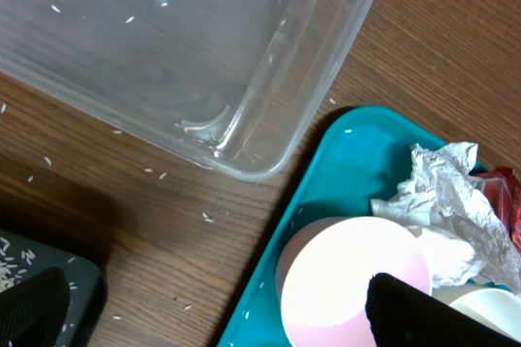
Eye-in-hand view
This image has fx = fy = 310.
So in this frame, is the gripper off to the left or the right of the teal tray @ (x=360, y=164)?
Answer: Left
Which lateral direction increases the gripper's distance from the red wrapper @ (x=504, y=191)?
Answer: Left
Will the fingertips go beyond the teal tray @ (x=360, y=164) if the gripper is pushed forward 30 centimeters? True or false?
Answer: True
